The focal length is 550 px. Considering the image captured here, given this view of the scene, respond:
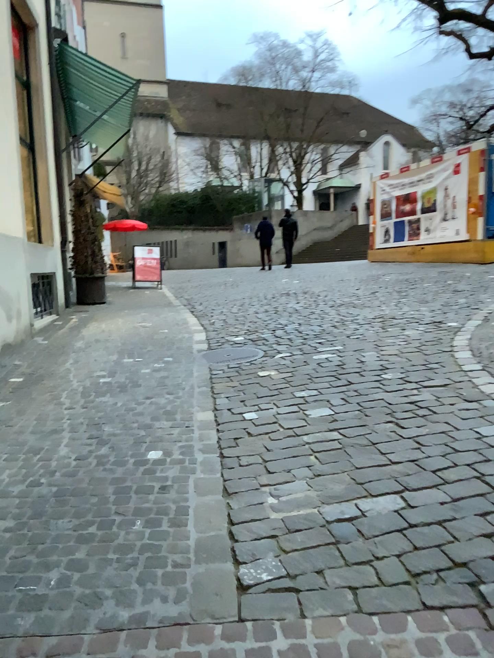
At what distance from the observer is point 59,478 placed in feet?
9.33

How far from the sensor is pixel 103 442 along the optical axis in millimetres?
3301

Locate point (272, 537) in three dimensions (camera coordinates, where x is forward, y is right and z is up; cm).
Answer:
(225, 11, -89)

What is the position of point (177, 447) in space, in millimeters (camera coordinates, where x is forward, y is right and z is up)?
(3199, -401, -737)

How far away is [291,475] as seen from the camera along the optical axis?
2.80 meters

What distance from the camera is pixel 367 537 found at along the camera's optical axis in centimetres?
222

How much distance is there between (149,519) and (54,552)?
0.41 m

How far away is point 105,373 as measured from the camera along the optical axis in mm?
4824

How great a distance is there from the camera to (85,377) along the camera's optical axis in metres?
4.70

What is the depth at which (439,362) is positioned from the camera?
473 centimetres

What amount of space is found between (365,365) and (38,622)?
353 centimetres

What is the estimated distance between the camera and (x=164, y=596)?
75.0 inches

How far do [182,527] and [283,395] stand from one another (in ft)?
6.13

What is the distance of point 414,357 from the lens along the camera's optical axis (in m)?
4.95

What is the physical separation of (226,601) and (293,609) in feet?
0.76

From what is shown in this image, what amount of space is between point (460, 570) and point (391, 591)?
304 millimetres

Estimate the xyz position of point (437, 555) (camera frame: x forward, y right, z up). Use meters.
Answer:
(2.09, 0.73, -0.90)

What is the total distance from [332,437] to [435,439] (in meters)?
0.59
